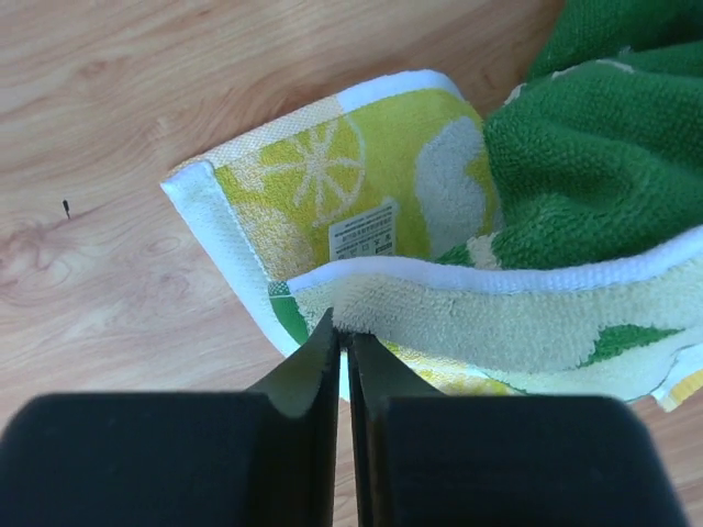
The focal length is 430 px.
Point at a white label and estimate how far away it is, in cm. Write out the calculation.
Position in the image: (365, 235)
Opposite edges: (328, 234), (394, 227)
Size in the image = √((394 - 328)² + (234 - 227)²) = 66 px
True size ≈ 2.6 cm
Depth = focal length · true size / size in the image = 430 · 2.6 / 66 = 16.9 cm
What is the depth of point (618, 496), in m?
0.03
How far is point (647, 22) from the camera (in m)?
0.16
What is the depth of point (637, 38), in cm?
15.8
